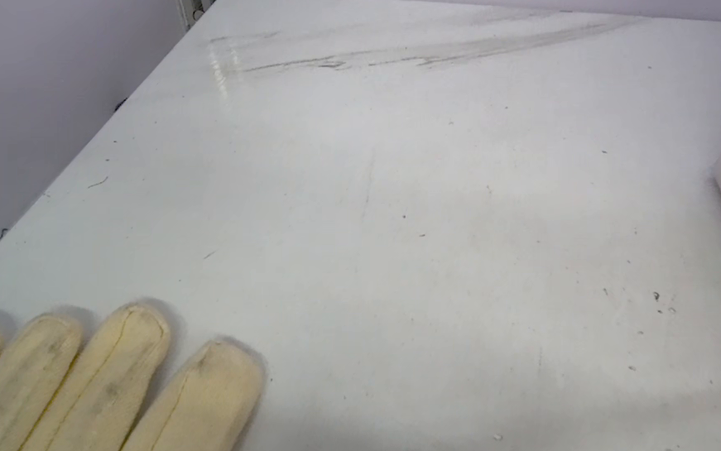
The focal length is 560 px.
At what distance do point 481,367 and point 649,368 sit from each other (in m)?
0.060

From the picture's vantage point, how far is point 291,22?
0.396 m

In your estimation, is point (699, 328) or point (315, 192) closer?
point (699, 328)

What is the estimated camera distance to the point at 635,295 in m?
0.230

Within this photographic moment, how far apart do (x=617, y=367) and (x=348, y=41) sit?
0.255 m

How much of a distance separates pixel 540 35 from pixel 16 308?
0.330 metres

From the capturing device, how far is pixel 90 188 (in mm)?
295

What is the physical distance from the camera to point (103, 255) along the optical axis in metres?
0.264

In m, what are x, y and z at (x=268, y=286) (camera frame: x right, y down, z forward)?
(-0.040, 0.024, 0.245)

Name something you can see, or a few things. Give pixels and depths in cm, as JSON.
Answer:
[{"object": "cream fabric glove", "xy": [50, 422], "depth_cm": 20.2}]

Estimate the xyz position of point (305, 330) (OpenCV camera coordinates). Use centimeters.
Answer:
(-2.3, 3.9, 22.9)

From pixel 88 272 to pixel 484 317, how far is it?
17.8cm

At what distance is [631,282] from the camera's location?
23.4 centimetres

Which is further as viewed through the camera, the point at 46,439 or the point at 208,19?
the point at 208,19

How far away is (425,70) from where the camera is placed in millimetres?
344

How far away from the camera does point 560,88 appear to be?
32.2 cm

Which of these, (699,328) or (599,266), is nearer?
(699,328)

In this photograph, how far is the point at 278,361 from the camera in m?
0.221
